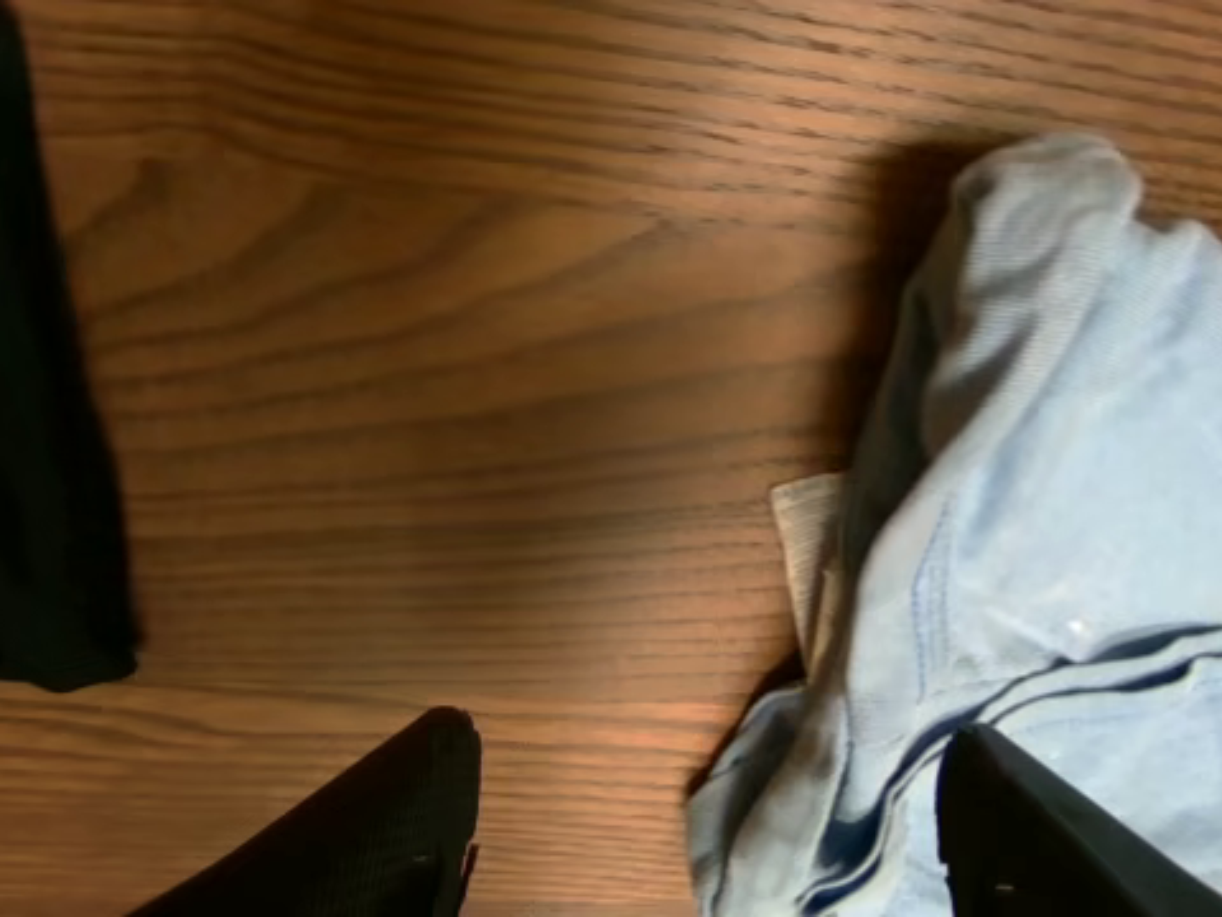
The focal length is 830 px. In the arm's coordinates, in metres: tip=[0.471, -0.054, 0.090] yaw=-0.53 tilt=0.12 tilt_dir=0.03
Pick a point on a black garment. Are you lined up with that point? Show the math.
Black garment: at (14, 584)
Going straight down, the gripper lands at: (667, 450)
Offset right in the picture ≈ -0.126 m
Offset up in the picture ≈ -0.015 m
Picture right, in the arm's axes = (cos(yaw), sin(yaw)) = (cos(-0.53), sin(-0.53)) = (0.863, -0.506)
Picture up, in the arm's axes = (-sin(yaw), cos(yaw)) = (0.506, 0.863)
Move = offset right × picture right + offset up × picture up = -0.126 × (0.863, -0.506) + (-0.015) × (0.506, 0.863) = (-0.116, 0.051) m
New position = tip + move = (0.471, -0.054) + (-0.116, 0.051) = (0.355, -0.003) m
Length of the move = √((-0.116)² + 0.051²) = 0.127 m
Lined up (within 0.02 m)? 0.127 ≥ 0.02, so no
